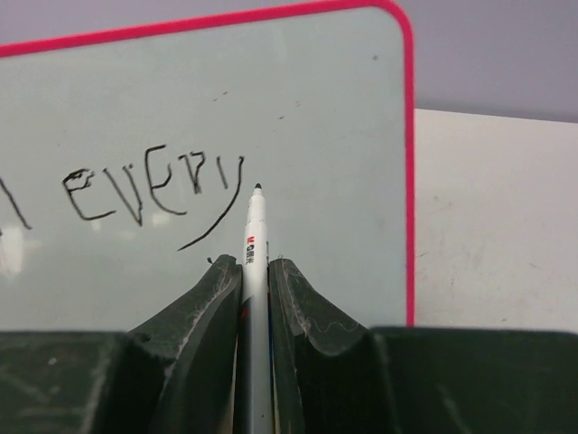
(1) Next, the distance between the white pen @ 253,237 and pixel 216,34. In centimeters, please. No need to be exact. Write numbers in words.
Solution: thirteen centimetres
(2) Is pixel 206,225 in front of the white pen @ 253,237, as seen from the camera? (Y/N)
Solution: N
(3) How far apart are pixel 295,243 and pixel 206,225 in real space, point to point in centimeters? No need to be exact. Write numbers in words.
Solution: six centimetres
(4) need distance pixel 75,100 to pixel 355,144
In centimeters, please. No need to be exact. Write numbers in words.
Solution: sixteen centimetres
(5) As seen in the photo, which lies farther from the camera: pixel 569,164 or pixel 295,243?
Solution: pixel 569,164
